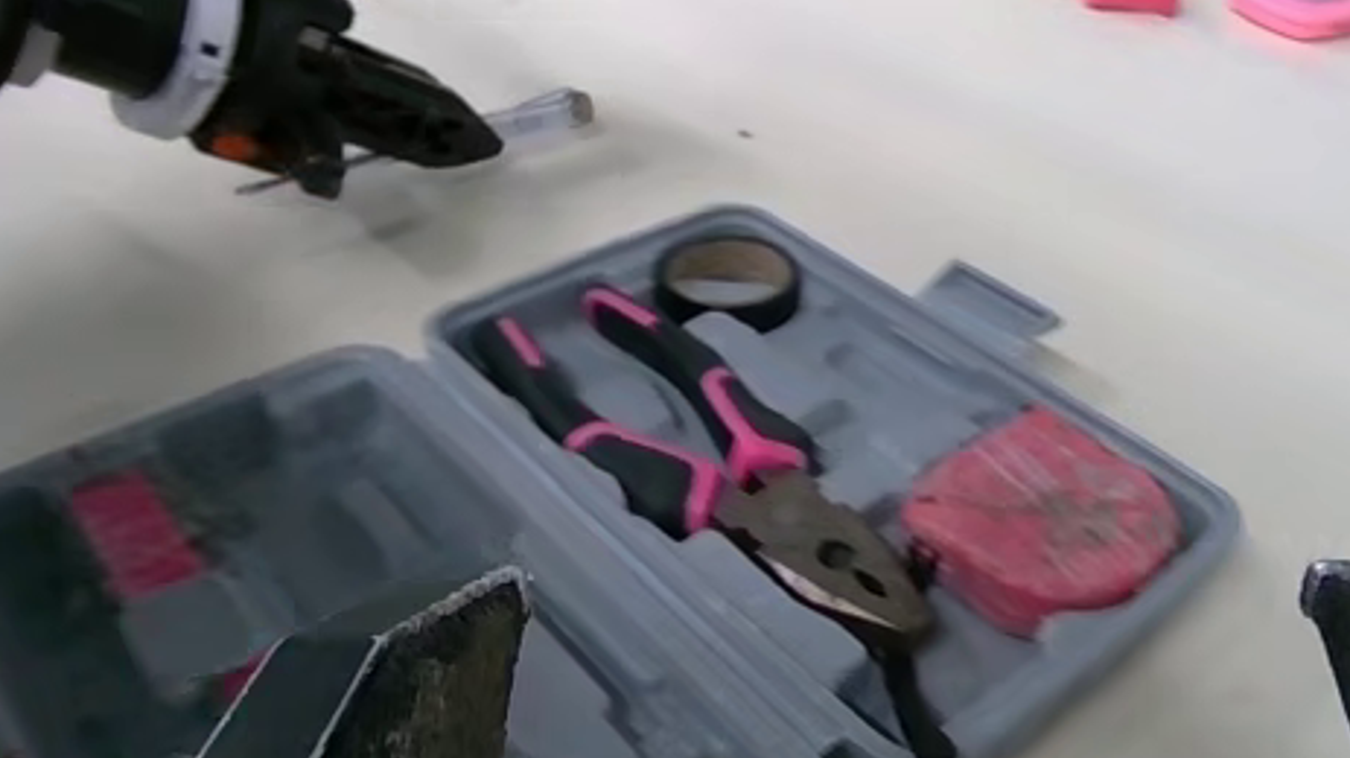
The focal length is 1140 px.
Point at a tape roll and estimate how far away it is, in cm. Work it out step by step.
Location: (739, 278)
Opposite edges: (654, 273), (799, 289)
Size in pixels = √((799 − 654)² + (289 − 273)²) = 146 px
Real size ≈ 4.3 cm
Distance = focal length × real size / size in pixels = 1140 × 4.3 / 146 = 33.6 cm
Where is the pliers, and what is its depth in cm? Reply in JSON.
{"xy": [823, 555], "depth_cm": 25.7}
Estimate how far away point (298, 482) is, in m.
0.281
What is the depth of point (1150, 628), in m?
0.253
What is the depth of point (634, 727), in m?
0.224
